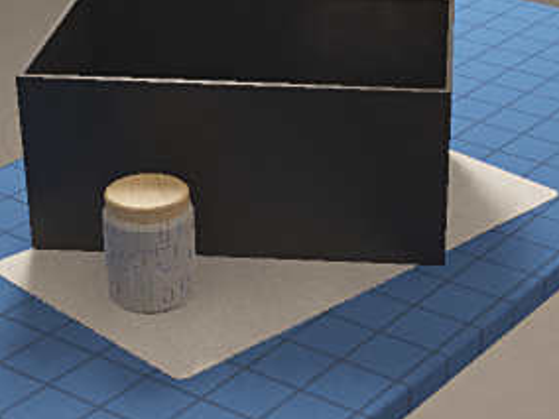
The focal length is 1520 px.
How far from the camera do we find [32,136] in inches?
54.09

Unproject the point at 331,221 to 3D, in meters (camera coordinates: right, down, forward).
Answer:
(0.047, 0.011, 1.378)

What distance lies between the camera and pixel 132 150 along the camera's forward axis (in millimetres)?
1369

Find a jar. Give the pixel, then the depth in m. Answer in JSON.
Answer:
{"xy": [150, 242], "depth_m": 1.277}

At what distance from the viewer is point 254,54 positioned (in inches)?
62.52

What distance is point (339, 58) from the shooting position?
1579mm

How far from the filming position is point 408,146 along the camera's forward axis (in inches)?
52.64

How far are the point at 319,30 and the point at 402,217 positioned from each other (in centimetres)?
28.5

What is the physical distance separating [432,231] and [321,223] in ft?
0.328

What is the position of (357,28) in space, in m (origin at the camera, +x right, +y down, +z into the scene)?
(0.080, -0.185, 1.563)

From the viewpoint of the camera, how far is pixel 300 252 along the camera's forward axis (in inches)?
54.94

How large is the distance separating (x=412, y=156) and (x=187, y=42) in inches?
13.79

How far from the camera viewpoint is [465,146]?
1630 millimetres

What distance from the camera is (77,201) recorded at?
4.585 feet

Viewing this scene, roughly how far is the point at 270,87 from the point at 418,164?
0.480 ft

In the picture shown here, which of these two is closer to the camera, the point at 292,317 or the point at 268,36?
the point at 292,317
